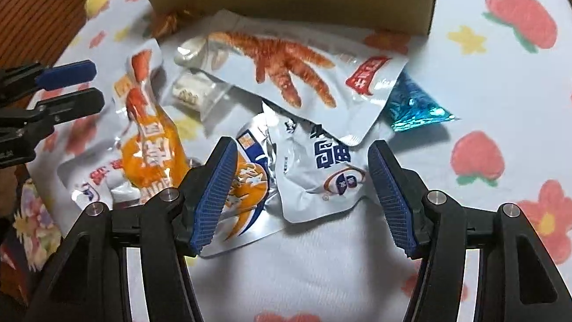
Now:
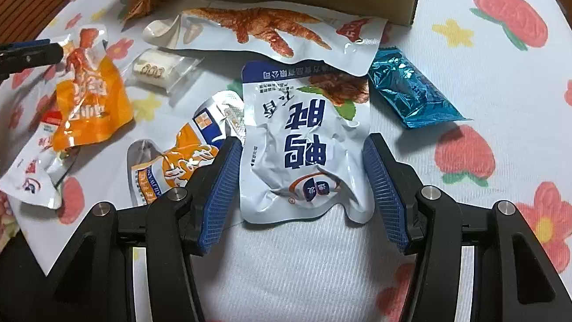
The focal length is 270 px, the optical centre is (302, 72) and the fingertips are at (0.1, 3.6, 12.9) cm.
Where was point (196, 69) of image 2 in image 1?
[228, 95]
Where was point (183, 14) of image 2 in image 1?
[210, 38]
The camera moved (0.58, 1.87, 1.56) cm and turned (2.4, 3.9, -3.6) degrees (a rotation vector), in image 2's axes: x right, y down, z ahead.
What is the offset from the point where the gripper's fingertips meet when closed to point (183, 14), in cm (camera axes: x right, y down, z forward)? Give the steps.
Same point in image 1: (210, 38)
Lens distortion: too large to triangulate
Depth by eye ~ 18.7 cm
Right of the camera ~ -9.0 cm
Down from the camera ~ -4.4 cm
Offset = (right, down, depth) - fingertips = (-9.0, -4.4, 18.7) - (0.1, 3.6, 12.9) = (-9.1, -8.0, 5.8) cm
Between the fingers? no
